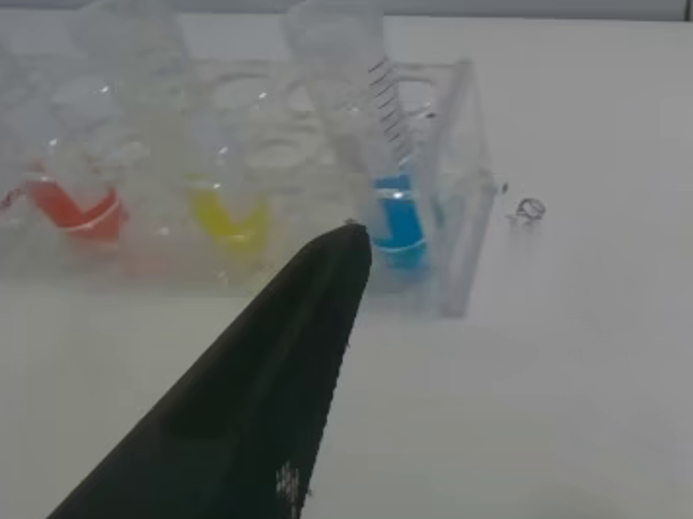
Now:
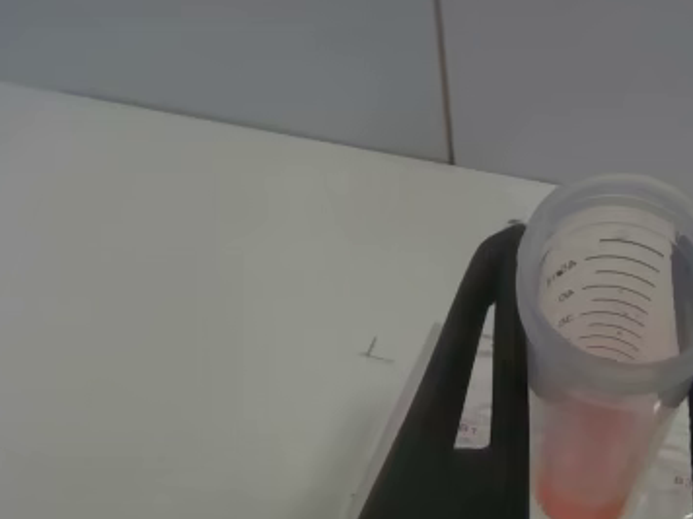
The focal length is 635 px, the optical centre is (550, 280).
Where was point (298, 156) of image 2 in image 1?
[4, 22]
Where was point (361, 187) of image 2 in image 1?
[55, 37]
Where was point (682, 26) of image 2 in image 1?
out of view
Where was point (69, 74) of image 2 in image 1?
out of view
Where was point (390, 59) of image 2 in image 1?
out of view
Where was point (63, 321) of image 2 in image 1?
out of view
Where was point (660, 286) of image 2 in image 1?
out of view
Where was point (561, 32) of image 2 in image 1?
out of view
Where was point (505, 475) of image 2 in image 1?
on the gripper
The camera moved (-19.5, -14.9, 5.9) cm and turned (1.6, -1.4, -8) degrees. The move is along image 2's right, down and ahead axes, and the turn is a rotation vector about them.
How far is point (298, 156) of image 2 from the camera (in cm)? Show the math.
In image 1: (4, 22)
Lens distortion: too large to triangulate
Depth ≈ 42.1 cm
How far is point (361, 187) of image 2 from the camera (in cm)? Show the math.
In image 1: (55, 37)
Lens distortion: too large to triangulate
Depth ≈ 40.3 cm
